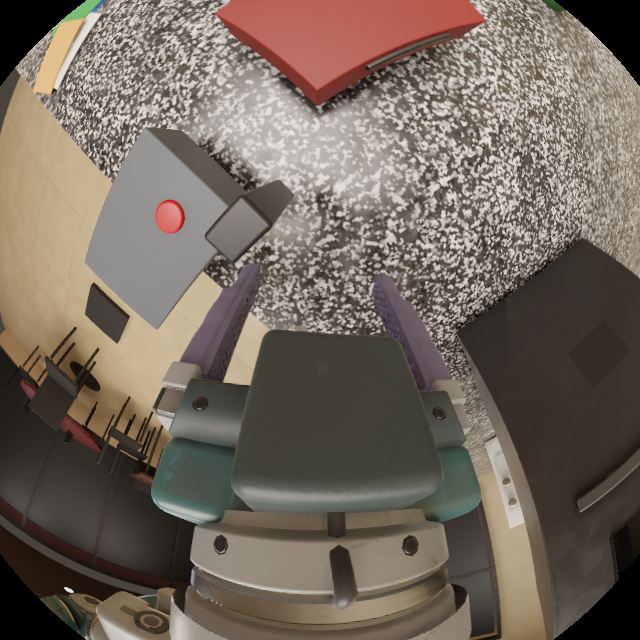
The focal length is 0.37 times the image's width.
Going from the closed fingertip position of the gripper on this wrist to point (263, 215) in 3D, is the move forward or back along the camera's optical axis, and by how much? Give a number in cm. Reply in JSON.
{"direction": "back", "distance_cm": 9.5}

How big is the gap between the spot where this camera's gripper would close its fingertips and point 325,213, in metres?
0.10

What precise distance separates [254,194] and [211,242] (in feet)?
0.07

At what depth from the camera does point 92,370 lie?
1.86m

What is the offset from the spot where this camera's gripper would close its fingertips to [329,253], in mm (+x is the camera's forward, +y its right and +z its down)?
(93, 12, -45)

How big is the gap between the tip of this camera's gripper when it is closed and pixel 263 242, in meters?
0.12

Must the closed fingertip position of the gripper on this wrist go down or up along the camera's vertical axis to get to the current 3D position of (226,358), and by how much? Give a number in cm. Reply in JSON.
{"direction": "down", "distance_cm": 4.6}

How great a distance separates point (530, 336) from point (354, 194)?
0.28 metres

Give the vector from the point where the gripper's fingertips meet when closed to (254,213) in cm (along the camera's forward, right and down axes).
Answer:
(-9.7, -2.0, -0.5)

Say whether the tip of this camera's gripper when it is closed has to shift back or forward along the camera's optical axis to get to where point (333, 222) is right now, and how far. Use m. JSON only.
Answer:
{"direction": "forward", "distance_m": 0.071}

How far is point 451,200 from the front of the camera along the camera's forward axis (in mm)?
215

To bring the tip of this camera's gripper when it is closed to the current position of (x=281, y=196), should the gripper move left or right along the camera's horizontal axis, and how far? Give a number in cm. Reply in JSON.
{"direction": "left", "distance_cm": 1.7}

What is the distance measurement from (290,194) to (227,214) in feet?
0.23

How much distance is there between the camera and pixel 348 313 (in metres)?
0.31

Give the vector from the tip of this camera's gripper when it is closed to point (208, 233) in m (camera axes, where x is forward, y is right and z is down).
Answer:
(-0.093, -0.037, 0.000)

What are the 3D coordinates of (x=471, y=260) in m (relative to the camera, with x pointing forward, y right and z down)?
(0.258, 0.195, -0.077)

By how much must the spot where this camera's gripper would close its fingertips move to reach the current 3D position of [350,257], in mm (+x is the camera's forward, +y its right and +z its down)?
(96, 36, -41)

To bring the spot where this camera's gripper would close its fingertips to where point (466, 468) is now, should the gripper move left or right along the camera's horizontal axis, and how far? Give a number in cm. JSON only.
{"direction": "right", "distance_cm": 3.9}

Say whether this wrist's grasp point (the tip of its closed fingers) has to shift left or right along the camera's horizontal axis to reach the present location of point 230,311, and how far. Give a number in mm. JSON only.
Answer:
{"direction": "left", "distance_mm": 42}

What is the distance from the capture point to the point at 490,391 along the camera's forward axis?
22.4 centimetres
